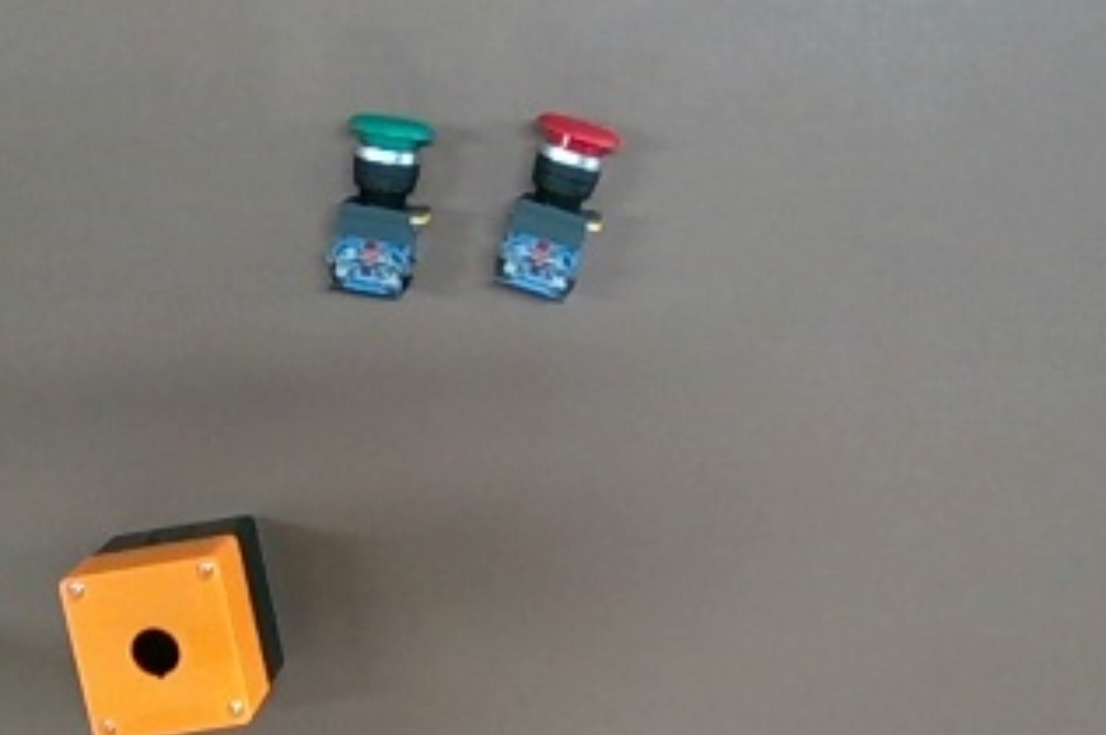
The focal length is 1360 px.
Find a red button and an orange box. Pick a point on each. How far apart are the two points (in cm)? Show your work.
Red button: pixel (575, 134), depth ~ 59.5 cm
Orange box: pixel (169, 607), depth ~ 58.9 cm
Offset across the image ~ 27.2 cm
Depth offset = 59.5 - 58.9 = 0.6 cm
Straight-line distance = sqrt(offset across the image**2 + depth offset**2) = sqrt(27.2**2 + 0.6**2) = 27.2 cm
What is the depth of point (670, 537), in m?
0.644
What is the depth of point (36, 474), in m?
0.647
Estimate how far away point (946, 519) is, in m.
0.640
